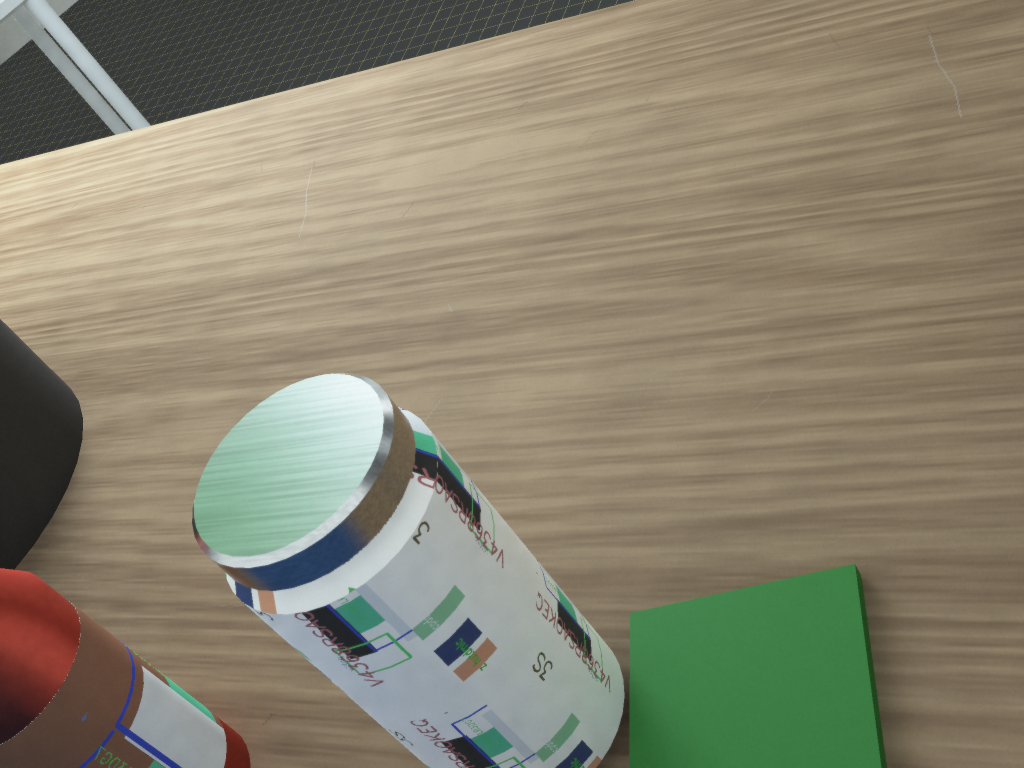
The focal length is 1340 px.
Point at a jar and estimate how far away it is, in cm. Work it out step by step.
Pixel: (404, 582)
Endpoints: (322, 672), (504, 521)
Apparent size = sqrt((504 - 322)^2 + (672 - 521)^2) = 236 px
Physical size ≈ 6.5 cm
Distance from the camera = focal length * physical size / apparent size = 1340 * 6.5 / 236 = 36.9 cm
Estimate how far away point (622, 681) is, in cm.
43.3
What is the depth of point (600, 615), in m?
0.46
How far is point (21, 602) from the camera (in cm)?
42.1
